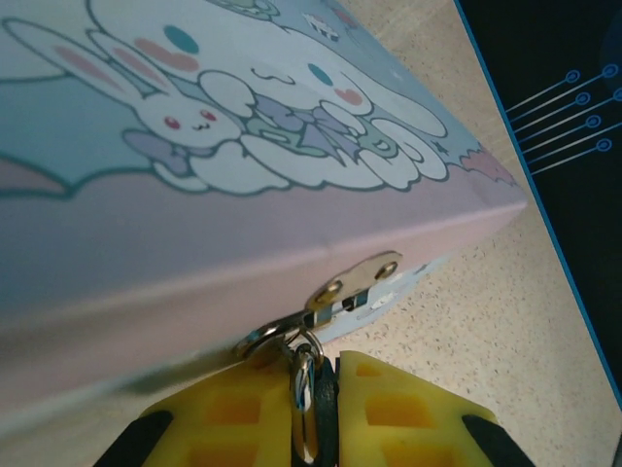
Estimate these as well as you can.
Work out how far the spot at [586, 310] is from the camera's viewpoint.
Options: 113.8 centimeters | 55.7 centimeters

55.7 centimeters

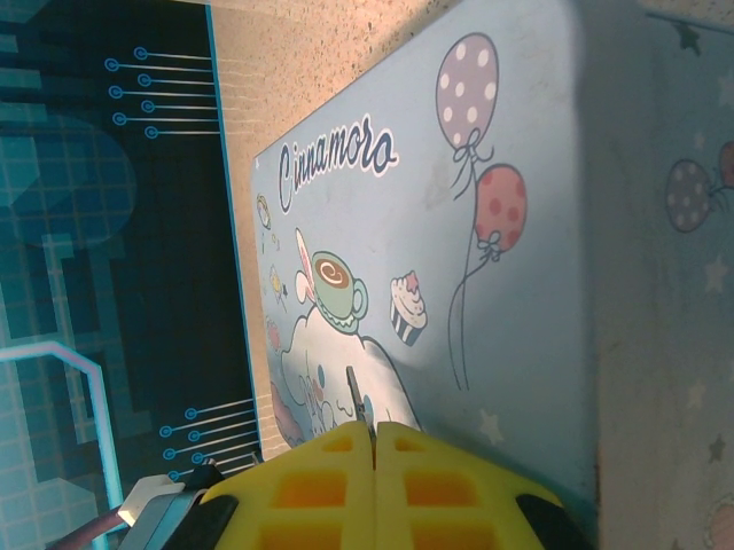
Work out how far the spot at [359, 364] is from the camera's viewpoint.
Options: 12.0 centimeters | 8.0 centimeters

12.0 centimeters

